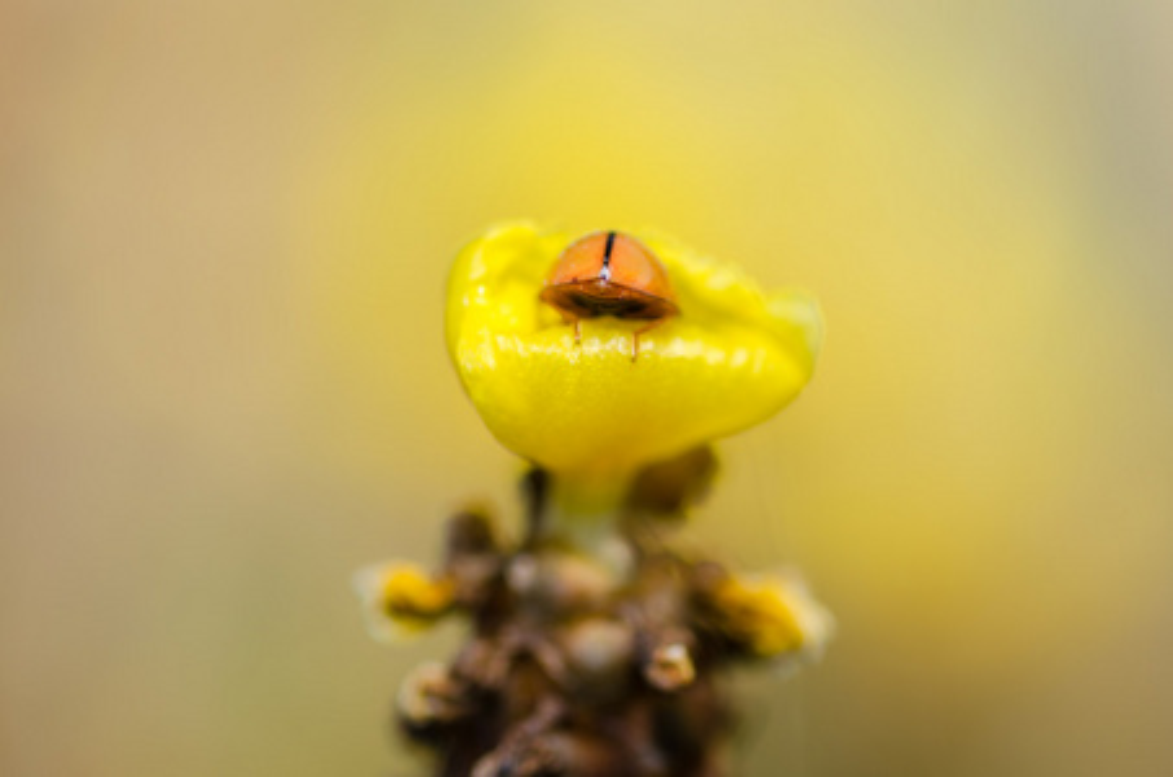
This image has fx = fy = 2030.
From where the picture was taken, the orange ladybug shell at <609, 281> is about 6.8 cm away.
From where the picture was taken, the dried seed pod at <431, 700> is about 7.8 cm away.
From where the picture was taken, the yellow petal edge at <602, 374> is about 7.0 cm away.
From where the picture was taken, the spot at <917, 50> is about 10.1 cm away.
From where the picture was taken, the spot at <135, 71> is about 10.2 cm away.
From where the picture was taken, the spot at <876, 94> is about 10.2 cm away.
